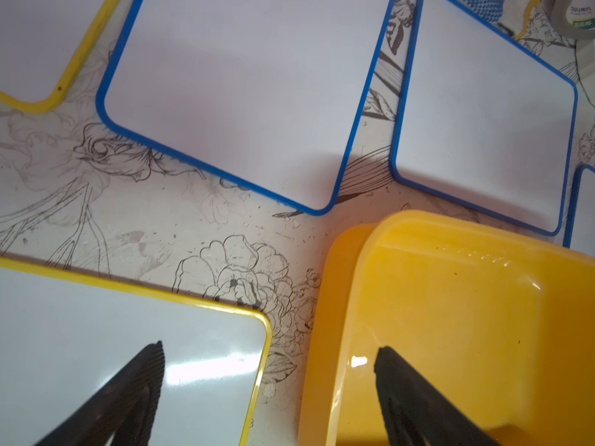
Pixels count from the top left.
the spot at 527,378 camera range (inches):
14.0
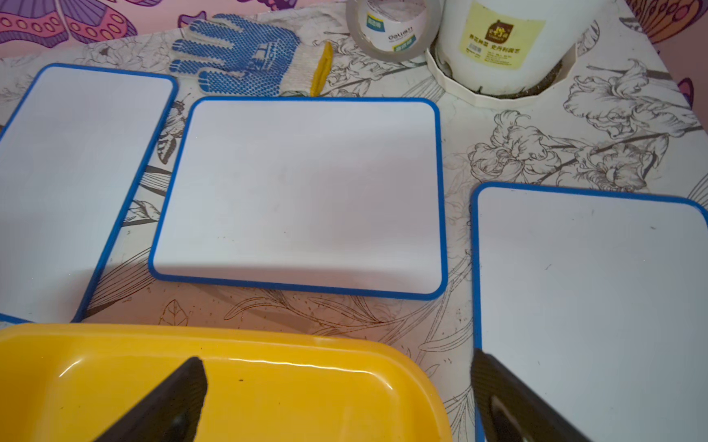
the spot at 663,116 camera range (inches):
12.2
